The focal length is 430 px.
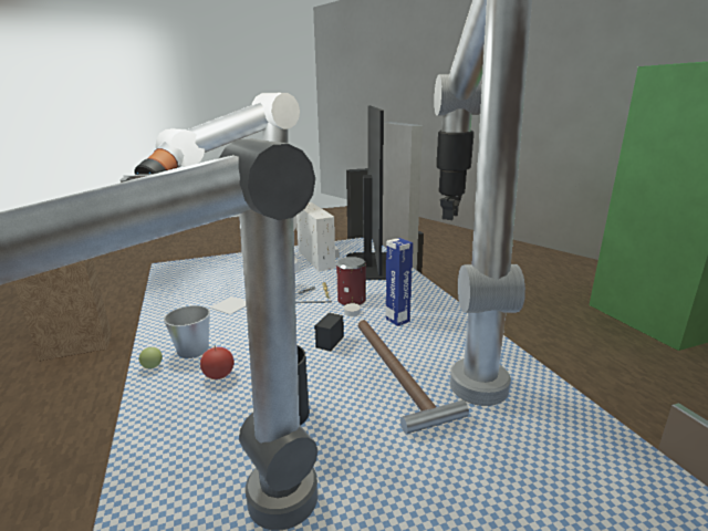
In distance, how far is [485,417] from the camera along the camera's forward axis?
704 mm

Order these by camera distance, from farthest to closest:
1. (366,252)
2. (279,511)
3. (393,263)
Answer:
(366,252) → (393,263) → (279,511)

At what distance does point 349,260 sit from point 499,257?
0.48 metres

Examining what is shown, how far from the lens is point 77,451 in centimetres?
180.0

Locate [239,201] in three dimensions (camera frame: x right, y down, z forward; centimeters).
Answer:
(-10.4, -5.8, 39.1)

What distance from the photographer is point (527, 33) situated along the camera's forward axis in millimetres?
589

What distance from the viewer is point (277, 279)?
1.415ft

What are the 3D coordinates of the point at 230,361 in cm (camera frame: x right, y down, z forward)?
(-22.9, 17.8, 79.9)

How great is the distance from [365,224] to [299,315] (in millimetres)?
367

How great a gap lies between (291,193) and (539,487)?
0.51m

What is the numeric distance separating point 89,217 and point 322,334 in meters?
0.59

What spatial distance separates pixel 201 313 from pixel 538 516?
0.70 m

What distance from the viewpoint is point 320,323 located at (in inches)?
35.16

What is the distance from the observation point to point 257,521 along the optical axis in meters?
0.53

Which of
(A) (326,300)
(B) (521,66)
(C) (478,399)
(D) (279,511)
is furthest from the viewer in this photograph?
(A) (326,300)

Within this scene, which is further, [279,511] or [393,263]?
[393,263]

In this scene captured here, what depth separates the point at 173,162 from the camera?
1065mm

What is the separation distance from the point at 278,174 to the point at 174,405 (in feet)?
1.77

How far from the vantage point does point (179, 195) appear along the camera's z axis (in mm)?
364

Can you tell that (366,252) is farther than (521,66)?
Yes

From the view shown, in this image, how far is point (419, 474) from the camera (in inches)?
23.64

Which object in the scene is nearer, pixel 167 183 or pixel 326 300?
pixel 167 183

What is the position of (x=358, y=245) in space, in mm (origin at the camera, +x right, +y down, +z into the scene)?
(18, -73, 1539)
